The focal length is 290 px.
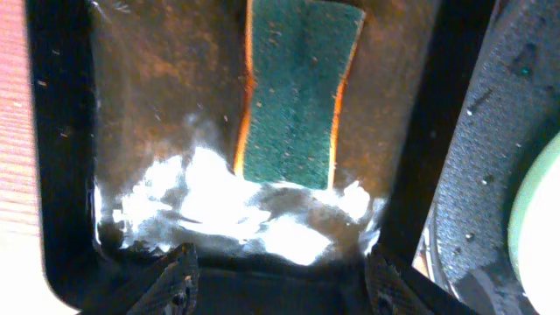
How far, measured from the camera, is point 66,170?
139mm

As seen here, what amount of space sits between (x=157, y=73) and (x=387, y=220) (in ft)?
0.52

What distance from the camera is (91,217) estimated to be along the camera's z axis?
16.3 centimetres

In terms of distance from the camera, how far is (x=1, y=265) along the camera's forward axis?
0.583ft

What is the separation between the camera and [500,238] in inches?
7.66

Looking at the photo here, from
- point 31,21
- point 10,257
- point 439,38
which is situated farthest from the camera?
point 10,257

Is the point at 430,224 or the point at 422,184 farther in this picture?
the point at 430,224

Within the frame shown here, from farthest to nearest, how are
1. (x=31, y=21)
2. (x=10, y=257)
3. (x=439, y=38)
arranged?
(x=10, y=257) → (x=439, y=38) → (x=31, y=21)

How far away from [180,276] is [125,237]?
114mm

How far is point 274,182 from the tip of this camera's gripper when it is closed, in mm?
53

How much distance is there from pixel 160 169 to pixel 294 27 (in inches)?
4.20

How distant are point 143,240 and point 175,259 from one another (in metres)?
0.11

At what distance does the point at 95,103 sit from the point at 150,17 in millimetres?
53

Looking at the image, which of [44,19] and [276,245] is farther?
[276,245]

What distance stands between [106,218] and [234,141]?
0.09 metres

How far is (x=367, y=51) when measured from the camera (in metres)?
0.15

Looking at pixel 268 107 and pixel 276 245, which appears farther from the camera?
pixel 276 245

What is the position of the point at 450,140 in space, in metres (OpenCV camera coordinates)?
(0.079, -0.008, 0.133)

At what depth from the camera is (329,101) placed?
13.2 cm

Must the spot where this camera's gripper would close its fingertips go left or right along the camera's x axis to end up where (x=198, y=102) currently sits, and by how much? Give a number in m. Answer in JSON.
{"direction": "left", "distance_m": 0.045}

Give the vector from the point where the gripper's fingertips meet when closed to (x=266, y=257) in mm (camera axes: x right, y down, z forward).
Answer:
(-10, 31, 89)

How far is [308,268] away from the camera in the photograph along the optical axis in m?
0.19

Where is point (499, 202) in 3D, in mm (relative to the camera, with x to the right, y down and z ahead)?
(144, 30, 187)

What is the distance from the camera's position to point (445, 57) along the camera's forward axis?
142 millimetres

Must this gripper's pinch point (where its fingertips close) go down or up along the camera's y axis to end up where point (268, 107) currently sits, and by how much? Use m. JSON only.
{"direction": "up", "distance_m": 0.057}

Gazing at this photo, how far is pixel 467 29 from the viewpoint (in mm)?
130

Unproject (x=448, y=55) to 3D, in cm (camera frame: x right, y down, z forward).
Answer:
(8.3, -5.1, 14.1)
